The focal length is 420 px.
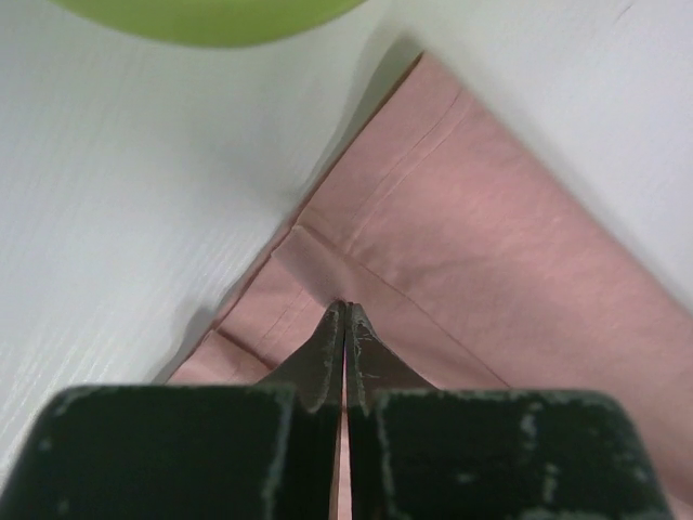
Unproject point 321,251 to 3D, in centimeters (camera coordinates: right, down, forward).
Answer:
(-1.1, -0.4, 17.8)

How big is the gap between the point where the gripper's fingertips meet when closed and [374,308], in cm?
4.3

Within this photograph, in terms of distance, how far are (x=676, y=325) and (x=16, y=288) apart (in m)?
0.311

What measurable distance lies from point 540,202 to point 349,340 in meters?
0.123

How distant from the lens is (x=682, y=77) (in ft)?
0.570

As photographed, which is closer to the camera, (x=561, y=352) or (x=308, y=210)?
(x=308, y=210)

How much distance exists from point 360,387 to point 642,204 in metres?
0.181

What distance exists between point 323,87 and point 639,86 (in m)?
0.133

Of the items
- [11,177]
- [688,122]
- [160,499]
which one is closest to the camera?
[160,499]

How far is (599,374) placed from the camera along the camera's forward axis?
0.216 m

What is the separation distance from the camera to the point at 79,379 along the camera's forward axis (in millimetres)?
190

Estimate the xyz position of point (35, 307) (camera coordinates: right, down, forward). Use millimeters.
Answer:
(-134, 19, 177)

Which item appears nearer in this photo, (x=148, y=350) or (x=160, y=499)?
(x=160, y=499)

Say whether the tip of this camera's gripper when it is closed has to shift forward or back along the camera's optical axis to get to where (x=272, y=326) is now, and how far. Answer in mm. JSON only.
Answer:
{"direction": "forward", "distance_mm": 37}

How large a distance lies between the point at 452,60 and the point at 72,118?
14.6cm

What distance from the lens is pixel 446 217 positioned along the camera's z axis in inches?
7.12

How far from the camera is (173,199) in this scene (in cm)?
16.8

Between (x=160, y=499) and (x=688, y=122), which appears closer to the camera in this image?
(x=160, y=499)

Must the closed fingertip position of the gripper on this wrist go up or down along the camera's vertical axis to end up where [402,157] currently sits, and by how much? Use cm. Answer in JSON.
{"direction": "up", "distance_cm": 6.0}

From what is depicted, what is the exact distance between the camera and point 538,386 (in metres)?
0.214

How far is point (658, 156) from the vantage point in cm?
18.2

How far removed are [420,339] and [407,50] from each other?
0.124m

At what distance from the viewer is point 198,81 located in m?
0.155

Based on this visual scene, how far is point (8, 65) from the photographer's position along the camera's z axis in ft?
0.482

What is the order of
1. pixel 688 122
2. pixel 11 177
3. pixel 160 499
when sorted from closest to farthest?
1. pixel 160 499
2. pixel 11 177
3. pixel 688 122

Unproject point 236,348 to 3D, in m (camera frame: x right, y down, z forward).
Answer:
(-0.050, 0.038, 0.186)

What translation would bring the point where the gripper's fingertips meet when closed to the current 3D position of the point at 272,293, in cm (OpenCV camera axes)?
(-3.1, -0.4, 3.2)
